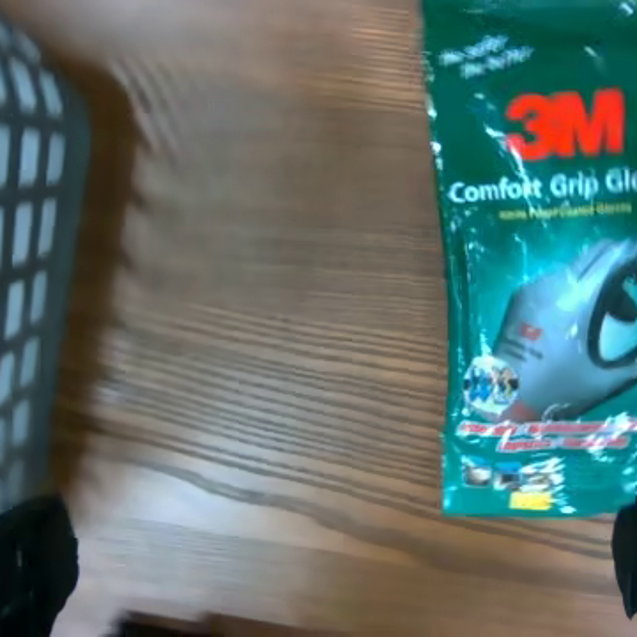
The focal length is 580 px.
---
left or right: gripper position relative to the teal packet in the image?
left
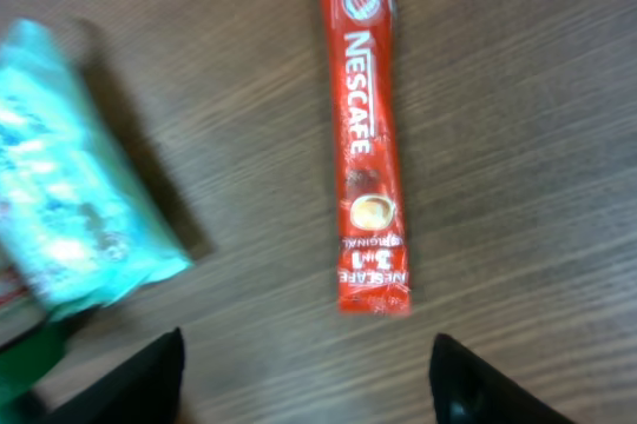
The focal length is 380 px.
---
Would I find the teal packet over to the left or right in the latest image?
left
